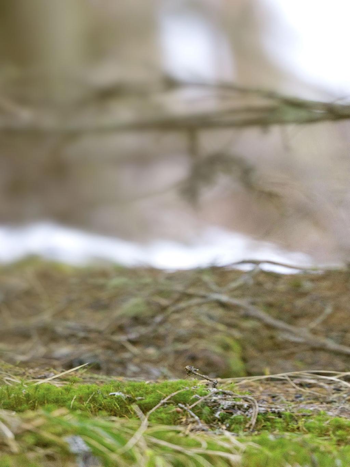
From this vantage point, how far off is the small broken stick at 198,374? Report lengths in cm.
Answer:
Looks like 82.7 centimetres.
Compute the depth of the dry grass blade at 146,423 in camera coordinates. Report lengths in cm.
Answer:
74.1 centimetres or so.
